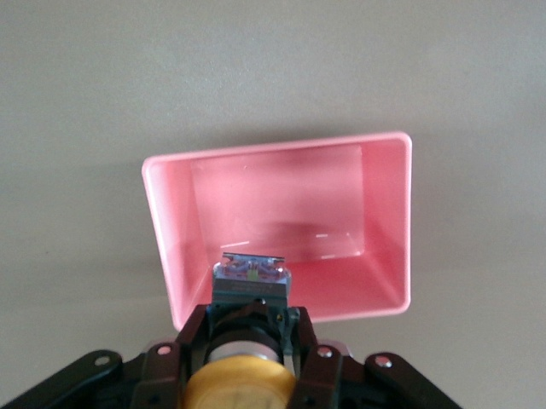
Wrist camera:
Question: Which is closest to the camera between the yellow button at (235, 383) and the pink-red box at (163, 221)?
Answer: the yellow button

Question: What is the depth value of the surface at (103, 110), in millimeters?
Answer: approximately 235 millimeters

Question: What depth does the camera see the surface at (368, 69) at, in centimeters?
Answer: approximately 23.3 centimeters

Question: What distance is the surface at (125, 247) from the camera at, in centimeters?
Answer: approximately 26.0 centimeters

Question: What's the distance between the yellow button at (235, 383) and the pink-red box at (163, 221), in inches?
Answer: approximately 4.5 inches

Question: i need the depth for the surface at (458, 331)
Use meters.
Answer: approximately 0.286 meters

